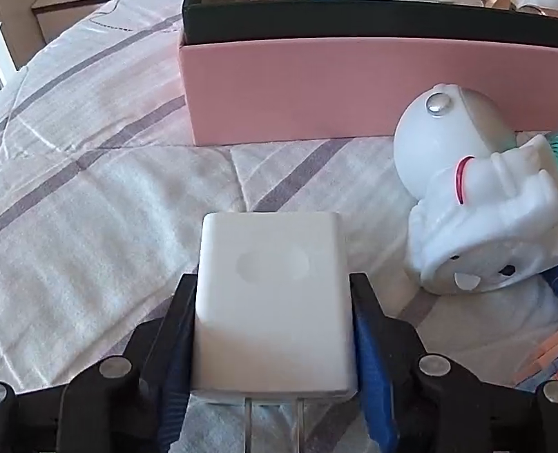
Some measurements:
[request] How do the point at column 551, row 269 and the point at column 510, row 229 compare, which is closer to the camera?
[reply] the point at column 510, row 229
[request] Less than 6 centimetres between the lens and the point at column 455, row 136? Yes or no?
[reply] no
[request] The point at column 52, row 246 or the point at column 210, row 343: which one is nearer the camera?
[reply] the point at column 210, row 343
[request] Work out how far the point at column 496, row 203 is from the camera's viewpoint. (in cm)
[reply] 9.5 centimetres
